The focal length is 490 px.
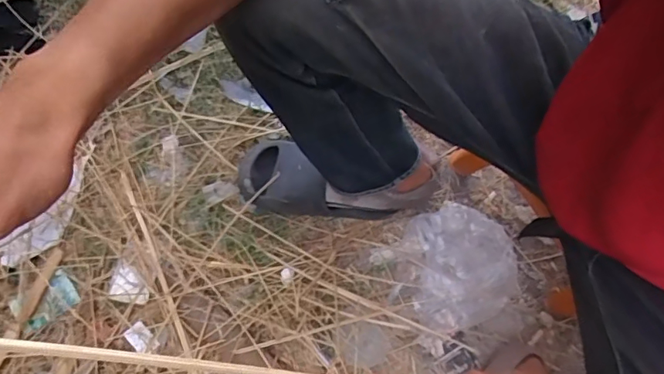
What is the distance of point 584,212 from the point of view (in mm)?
445

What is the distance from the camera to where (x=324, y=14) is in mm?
403

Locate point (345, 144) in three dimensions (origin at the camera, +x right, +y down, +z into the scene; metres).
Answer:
(0.017, -0.054, 0.625)

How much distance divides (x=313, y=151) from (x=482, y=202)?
35.9 cm

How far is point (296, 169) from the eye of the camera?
0.794 meters

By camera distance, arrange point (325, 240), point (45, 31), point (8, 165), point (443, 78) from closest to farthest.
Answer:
point (8, 165)
point (443, 78)
point (325, 240)
point (45, 31)

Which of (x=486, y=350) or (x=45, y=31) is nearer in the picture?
(x=486, y=350)

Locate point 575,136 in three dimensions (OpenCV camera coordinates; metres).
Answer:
(0.189, -0.039, 0.382)

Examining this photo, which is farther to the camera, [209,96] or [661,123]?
[209,96]

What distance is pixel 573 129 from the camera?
0.378m

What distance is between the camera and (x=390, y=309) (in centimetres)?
76.0

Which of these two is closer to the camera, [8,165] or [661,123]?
[8,165]

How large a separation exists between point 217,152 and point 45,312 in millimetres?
371

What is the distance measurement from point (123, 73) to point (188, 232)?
1.823 ft

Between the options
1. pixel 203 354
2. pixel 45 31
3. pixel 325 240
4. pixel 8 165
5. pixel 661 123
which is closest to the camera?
pixel 8 165

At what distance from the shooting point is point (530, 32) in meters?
0.470

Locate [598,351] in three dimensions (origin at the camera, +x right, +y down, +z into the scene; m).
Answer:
(0.252, 0.156, 0.464)

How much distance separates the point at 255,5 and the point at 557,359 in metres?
0.703

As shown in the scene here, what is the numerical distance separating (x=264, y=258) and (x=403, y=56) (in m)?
0.453

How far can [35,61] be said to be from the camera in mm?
279

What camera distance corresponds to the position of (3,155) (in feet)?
0.817

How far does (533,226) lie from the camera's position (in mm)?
577

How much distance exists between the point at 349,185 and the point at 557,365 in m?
0.443
